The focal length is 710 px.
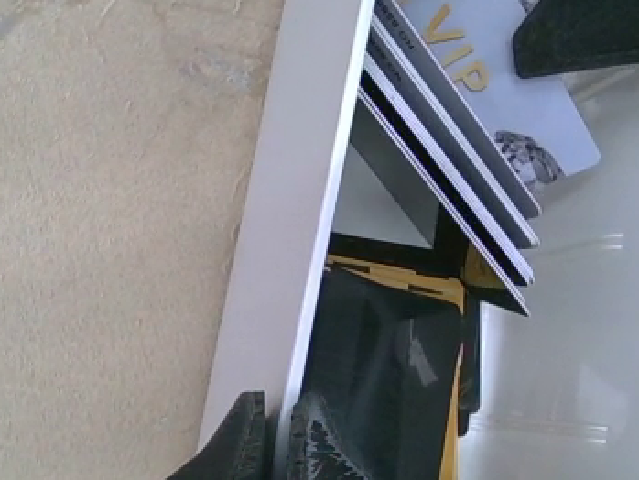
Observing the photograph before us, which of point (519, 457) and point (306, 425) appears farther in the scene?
point (519, 457)

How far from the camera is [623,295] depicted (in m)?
0.199

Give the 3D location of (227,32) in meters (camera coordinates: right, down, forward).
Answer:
(-0.029, -0.066, 0.232)

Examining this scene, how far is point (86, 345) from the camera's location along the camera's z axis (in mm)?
198

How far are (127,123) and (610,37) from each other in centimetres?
13.6

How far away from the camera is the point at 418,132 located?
19.2cm

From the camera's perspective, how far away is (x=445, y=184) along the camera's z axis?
0.196 meters

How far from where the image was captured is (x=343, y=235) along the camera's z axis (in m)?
0.229

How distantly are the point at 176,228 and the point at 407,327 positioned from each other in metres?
0.076

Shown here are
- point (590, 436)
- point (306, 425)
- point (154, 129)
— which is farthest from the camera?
point (154, 129)

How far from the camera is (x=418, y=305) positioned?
0.722 feet

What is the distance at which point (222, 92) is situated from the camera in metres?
0.228

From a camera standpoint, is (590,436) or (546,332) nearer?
(590,436)

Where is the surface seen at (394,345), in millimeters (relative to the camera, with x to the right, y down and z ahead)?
(23, 32, 214)

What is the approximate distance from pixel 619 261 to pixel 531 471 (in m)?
0.068

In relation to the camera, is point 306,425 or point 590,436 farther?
point 590,436

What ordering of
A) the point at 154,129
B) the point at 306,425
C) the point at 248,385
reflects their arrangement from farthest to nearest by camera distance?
the point at 154,129
the point at 248,385
the point at 306,425

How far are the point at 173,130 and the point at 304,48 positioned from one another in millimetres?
51

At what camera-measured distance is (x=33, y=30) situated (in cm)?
20.8

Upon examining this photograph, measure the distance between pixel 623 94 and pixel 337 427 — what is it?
13.0cm

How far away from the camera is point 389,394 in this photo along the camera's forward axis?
8.30 inches

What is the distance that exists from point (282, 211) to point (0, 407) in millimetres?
93

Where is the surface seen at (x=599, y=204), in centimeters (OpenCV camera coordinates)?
(8.4, -1.1, 21.4)
